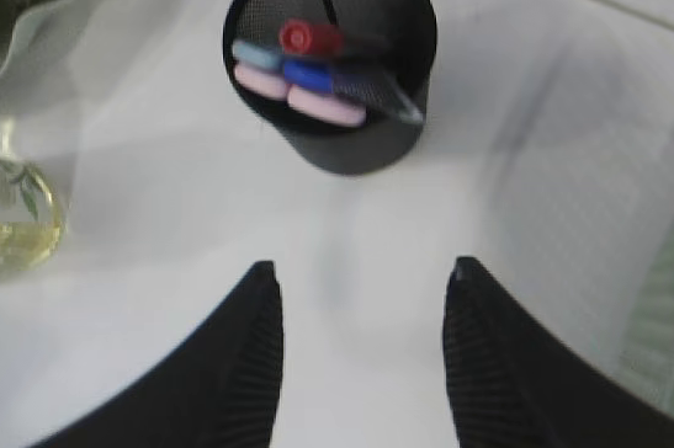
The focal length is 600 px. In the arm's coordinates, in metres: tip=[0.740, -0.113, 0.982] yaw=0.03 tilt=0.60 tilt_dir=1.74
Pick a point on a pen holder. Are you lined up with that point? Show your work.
Pen holder: at (332, 63)
Where the gripper would land, going straight down: (389, 260)
Gap right in the picture ≈ -0.016 m
Gap up in the picture ≈ 0.072 m
Picture right, in the arm's axes = (cos(yaw), sin(yaw)) = (cos(0.03), sin(0.03)) = (1.000, 0.030)
Picture up, in the arm's axes = (-sin(yaw), cos(yaw)) = (-0.030, 1.000)
Move = gap right × picture right + gap up × picture up = -0.016 × (1.000, 0.030) + 0.072 × (-0.030, 1.000) = (-0.018, 0.072) m
Goal = tip + move = (0.740, -0.113) + (-0.018, 0.072) = (0.722, -0.041) m
Length of the move = √((-0.018)² + 0.072²) = 0.074 m
Lined up (within 0.02 m)? 0.074 ≥ 0.02, so no
